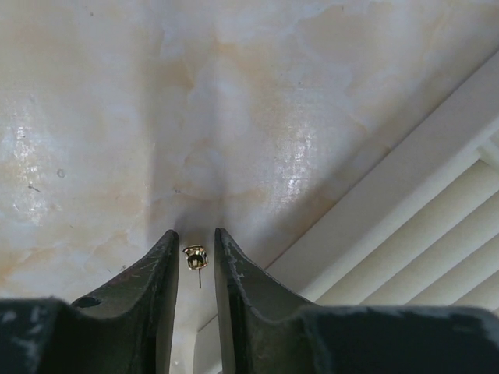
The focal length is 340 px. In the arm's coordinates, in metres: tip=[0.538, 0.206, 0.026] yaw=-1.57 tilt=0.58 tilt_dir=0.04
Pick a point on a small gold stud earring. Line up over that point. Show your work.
Small gold stud earring: at (195, 256)
Going straight down, the gripper lands at: (196, 234)
Gap right in the image ≈ -0.001 m
Gap up in the image ≈ -0.010 m
Image right, in the arm's axes = (cos(yaw), sin(yaw)) = (cos(-1.57), sin(-1.57)) = (0.001, -1.000)
Image up, in the arm's axes = (-sin(yaw), cos(yaw)) = (1.000, 0.001)
Move = gap right · image right + gap up · image up = -0.001 · (0.001, -1.000) + (-0.010) · (1.000, 0.001) = (-0.010, 0.001) m
New position = tip + move = (0.538, 0.206) + (-0.010, 0.001) = (0.528, 0.207) m
Length of the move = √((-0.010)² + 0.001²) = 0.010 m
Lined up to begin with (within 0.02 m)? 0.010 < 0.02, so yes
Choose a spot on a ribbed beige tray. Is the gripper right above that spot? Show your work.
Ribbed beige tray: at (466, 234)
Going straight down, the gripper lands at: (196, 234)
Gap right in the image ≈ 0.109 m
Gap up in the image ≈ 0.008 m
Image right, in the arm's axes = (cos(yaw), sin(yaw)) = (cos(-1.57), sin(-1.57)) = (0.001, -1.000)
Image up, in the arm's axes = (-sin(yaw), cos(yaw)) = (1.000, 0.001)
Move = gap right · image right + gap up · image up = 0.109 · (0.001, -1.000) + 0.008 · (1.000, 0.001) = (0.008, -0.109) m
New position = tip + move = (0.538, 0.206) + (0.008, -0.109) = (0.546, 0.097) m
Length of the move = √(0.008² + (-0.109)²) = 0.109 m
Lined up (within 0.02 m)? 0.109 ≥ 0.02, so no
